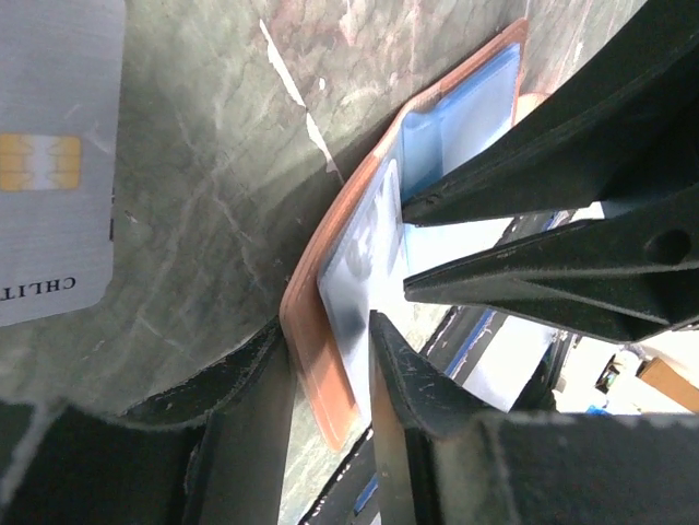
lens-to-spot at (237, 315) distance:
14.0 cm
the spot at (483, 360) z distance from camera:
41.3 cm
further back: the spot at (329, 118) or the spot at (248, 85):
the spot at (329, 118)
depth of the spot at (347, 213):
14.1 cm
